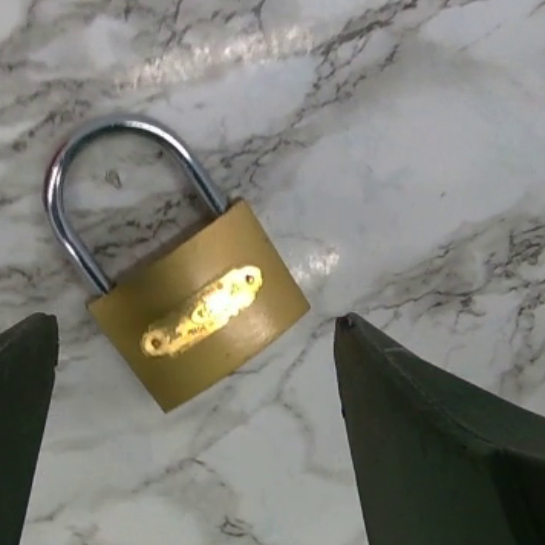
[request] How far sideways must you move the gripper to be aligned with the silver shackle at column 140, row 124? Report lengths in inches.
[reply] left 0.8in
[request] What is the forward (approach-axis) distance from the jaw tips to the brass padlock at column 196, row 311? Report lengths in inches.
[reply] 1.4in
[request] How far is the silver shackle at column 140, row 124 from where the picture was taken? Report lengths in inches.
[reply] 8.2in
